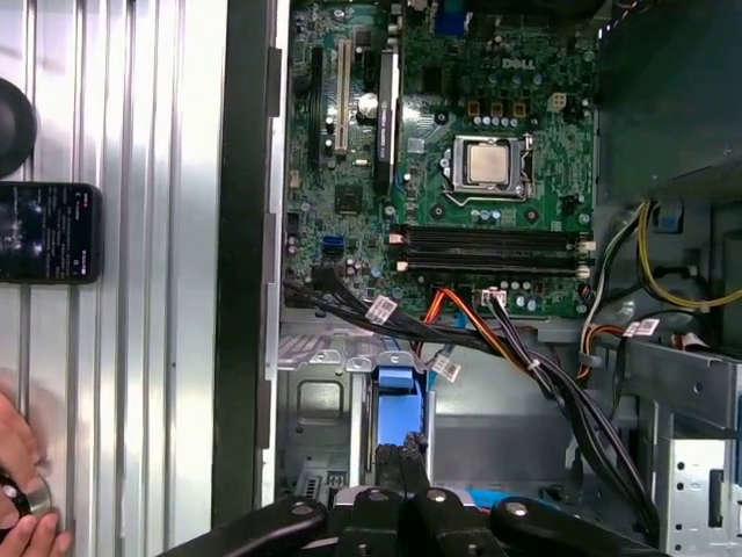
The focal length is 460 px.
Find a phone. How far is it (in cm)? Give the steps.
Location: (50, 221)
Edge pixels: (51, 182), (51, 283)
Span in pixels = 283 − 182 = 101 px
True span ≈ 8.0 cm
Distance from the camera = focal length × true span ÷ span in pixels = 460 × 8.0 ÷ 101 = 36.4 cm
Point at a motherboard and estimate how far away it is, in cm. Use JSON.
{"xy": [442, 128], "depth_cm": 36.7}
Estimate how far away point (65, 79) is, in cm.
37.3
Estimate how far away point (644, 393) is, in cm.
29.6
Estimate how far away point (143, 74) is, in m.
0.375
